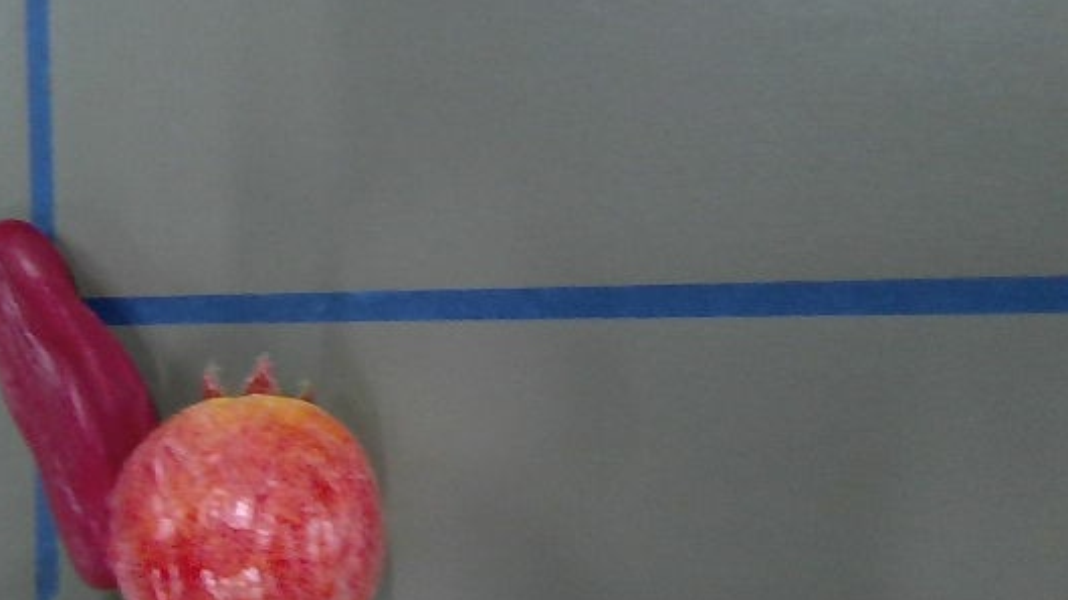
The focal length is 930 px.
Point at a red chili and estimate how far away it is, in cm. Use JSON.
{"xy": [79, 401], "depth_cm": 29.4}
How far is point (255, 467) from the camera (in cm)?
24.4
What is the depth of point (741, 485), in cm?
27.2
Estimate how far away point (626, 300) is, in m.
0.28
